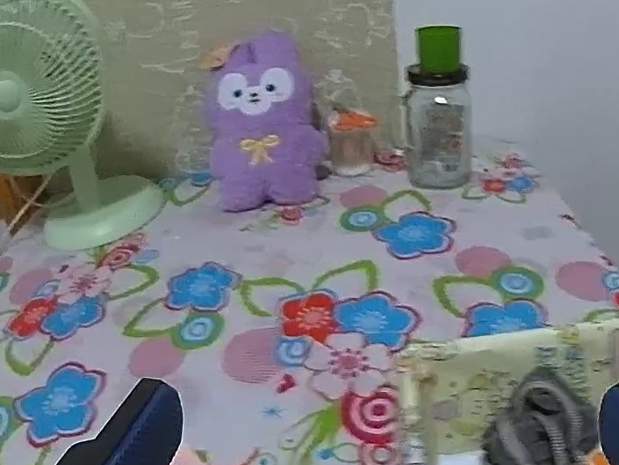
Find the true width of the purple plush toy. [cm] Answer: I'd say 12.4 centimetres.
Estimate depth: the purple plush toy. [cm] Answer: 60.3 centimetres from the camera.
